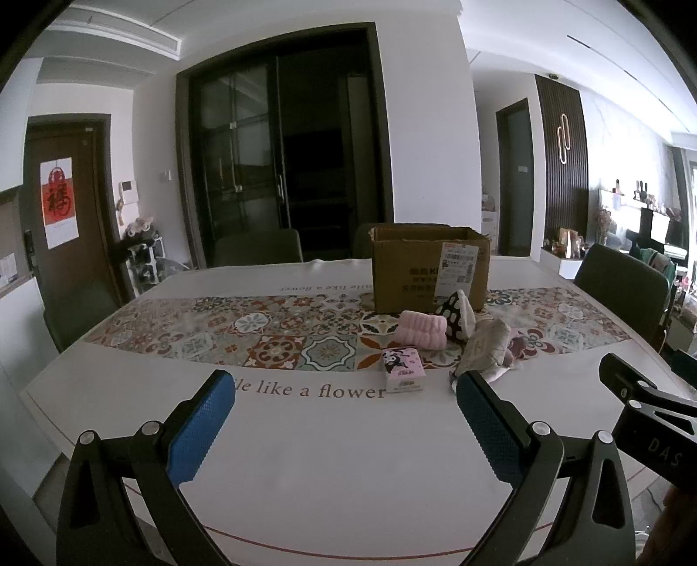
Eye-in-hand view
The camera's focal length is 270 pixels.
I want to know how far the spot at pixel x=221, y=95 is from the camera. (Unit: centimetres)
Answer:
146.4 cm
Which of the spot at pixel x=365, y=396 or the spot at pixel x=126, y=218 is the shorter distance from the camera?
Answer:
the spot at pixel x=365, y=396
Check if the spot at pixel x=411, y=89 is closer to camera than the spot at pixel x=504, y=308.
Answer:
no
In this picture, how far from the camera is the spot at pixel x=179, y=440, in centimetres?
Answer:
6.0 cm
How far does the camera sit from the spot at pixel x=549, y=311, in centimetres?
Answer:
47.7 cm
How distant is the spot at pixel x=411, y=89 from the spot at pixel x=549, y=311, in centimetres?
Answer:
156.1 cm
